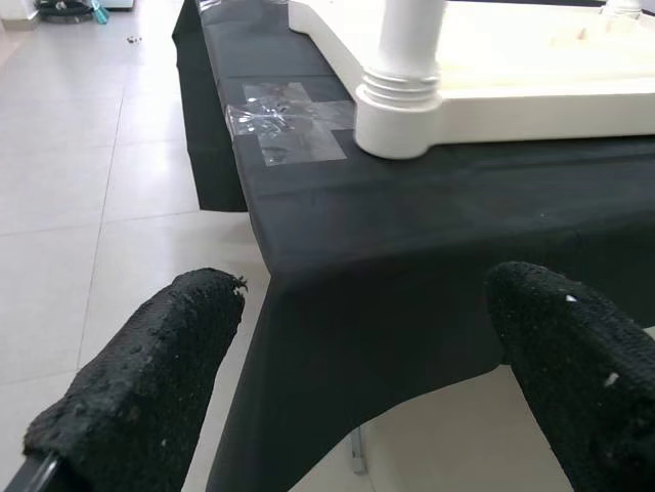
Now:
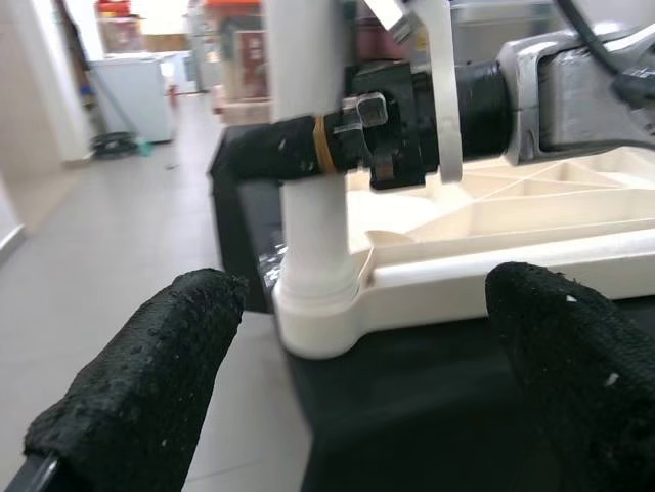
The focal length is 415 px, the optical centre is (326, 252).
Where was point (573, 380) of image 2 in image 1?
on the gripper
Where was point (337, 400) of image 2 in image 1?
[301, 242]
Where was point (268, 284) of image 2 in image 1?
[231, 130]
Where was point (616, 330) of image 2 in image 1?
on the gripper
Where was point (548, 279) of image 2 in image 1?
on the gripper
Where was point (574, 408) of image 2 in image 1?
on the gripper
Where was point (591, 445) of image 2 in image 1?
on the gripper
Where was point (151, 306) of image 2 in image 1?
on the gripper
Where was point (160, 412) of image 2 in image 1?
on the gripper
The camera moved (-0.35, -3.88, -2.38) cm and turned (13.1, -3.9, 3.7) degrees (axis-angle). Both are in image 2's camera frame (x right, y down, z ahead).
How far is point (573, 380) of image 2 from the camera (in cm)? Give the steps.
Match in image 1: it moves with the camera, so can't triangulate
Depth ≈ 6.8 cm
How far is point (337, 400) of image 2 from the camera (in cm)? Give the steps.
Match in image 1: (301, 242)
Lens distortion: small
Without the rotation = (301, 242) rotated by (-13.1, 3.9, -3.7) degrees = (332, 339)
Disparity in y = 339 - 400 = -61 px
Pixels from centre = 339 - 252 = 87 px
Depth = (focal length × move down - pixels from centre × move ahead) / disparity = (415 × (-3.88) - 87 × (-2.38)) / (-61) = (-1610.2 - (-207.06)) / (-61) = -1403.14 / (-61) = 23.0 cm
